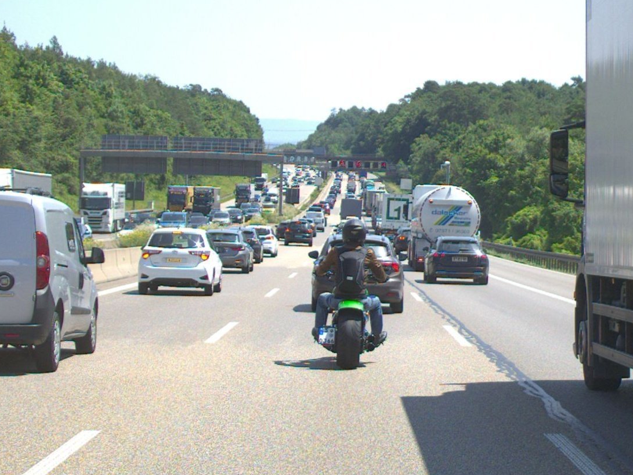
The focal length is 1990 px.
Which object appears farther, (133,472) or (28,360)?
(28,360)

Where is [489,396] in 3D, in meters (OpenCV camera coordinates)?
(1.61, 1.47, 18.46)

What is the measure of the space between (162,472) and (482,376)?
882 centimetres

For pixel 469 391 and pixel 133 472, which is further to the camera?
pixel 469 391

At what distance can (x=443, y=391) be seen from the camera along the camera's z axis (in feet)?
61.9

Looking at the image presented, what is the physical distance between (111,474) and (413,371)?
929 centimetres

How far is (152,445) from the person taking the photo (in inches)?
544

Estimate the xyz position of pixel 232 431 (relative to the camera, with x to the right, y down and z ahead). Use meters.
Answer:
(-0.62, 1.43, 14.84)

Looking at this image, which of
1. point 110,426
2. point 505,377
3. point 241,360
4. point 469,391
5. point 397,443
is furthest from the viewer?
point 241,360

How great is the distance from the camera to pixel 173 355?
23.3 metres

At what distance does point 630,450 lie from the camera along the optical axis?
45.1ft

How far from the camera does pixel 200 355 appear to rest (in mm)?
23338

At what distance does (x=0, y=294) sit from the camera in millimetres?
19906

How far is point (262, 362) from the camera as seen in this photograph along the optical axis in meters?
22.6

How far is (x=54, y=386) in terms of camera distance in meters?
18.6

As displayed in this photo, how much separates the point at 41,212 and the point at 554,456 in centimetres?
797

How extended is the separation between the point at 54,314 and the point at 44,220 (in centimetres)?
94

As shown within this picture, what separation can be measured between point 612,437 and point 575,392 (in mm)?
4373

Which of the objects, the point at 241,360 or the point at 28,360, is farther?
the point at 241,360

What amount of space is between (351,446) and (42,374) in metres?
6.81

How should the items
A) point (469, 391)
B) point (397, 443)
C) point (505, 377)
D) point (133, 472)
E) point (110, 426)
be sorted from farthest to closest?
point (505, 377) > point (469, 391) > point (110, 426) > point (397, 443) > point (133, 472)

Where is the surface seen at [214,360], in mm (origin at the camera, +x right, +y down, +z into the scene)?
(-1144, 1380, 22455)

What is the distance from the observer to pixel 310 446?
549 inches
